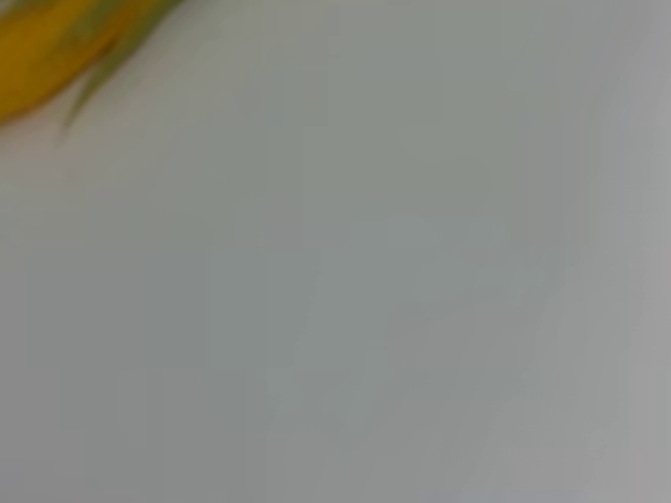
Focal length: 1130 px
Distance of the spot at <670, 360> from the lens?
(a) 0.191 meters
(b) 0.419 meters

b

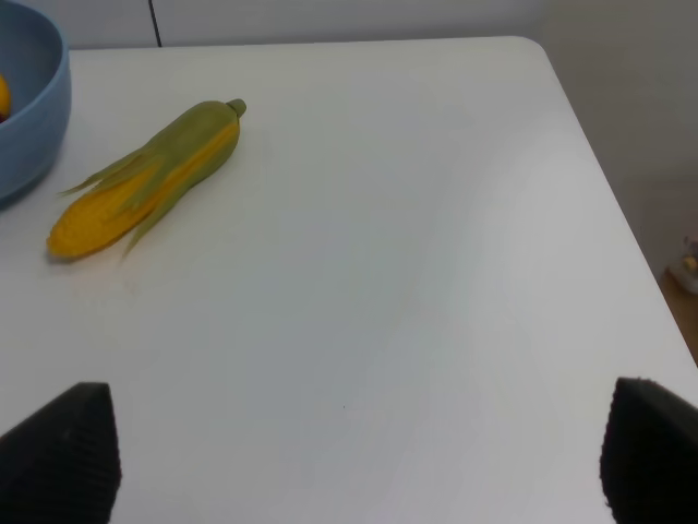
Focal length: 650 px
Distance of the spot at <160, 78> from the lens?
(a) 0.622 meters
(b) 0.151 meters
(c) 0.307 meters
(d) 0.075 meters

a

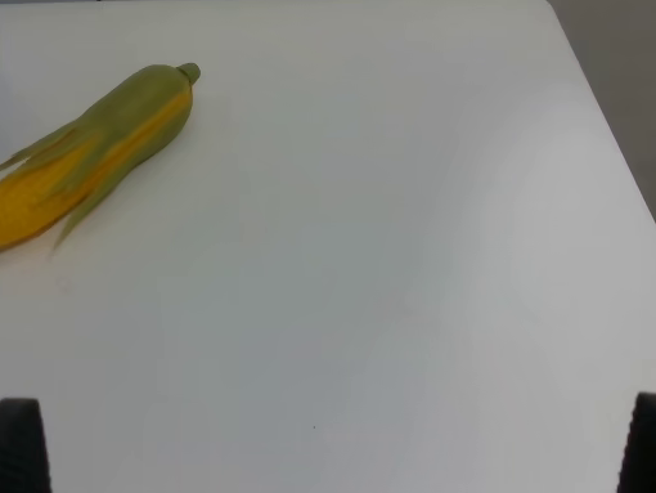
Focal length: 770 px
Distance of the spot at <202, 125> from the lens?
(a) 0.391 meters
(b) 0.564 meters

b

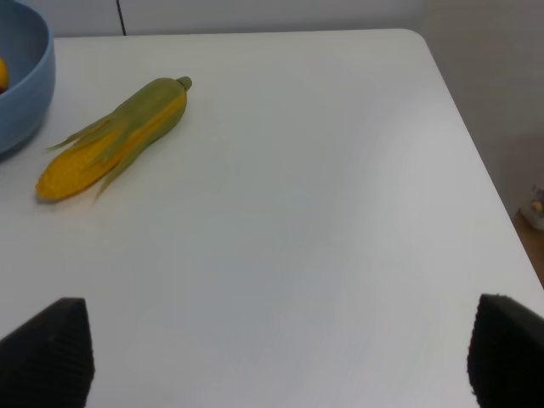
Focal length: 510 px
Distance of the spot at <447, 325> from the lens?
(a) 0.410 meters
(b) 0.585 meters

a

